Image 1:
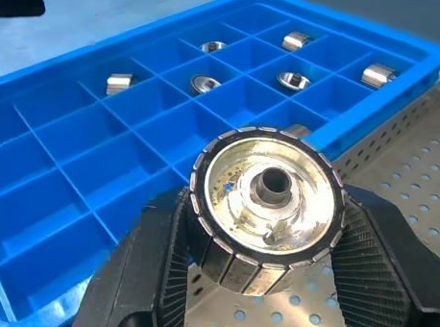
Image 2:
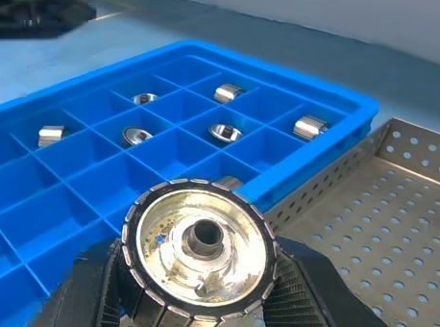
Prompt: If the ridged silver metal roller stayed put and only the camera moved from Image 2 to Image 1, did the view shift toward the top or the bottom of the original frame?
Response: the bottom

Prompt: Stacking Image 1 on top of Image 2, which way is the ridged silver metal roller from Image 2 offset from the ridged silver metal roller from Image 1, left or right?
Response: left

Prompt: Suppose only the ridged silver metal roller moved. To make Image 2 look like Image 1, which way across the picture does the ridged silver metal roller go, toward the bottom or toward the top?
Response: toward the top

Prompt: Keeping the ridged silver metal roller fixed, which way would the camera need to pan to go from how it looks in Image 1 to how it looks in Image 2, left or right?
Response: right

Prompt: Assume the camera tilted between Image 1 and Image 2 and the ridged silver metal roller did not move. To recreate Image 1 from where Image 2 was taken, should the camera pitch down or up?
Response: down

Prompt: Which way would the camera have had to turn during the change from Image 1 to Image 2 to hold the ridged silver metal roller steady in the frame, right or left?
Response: left

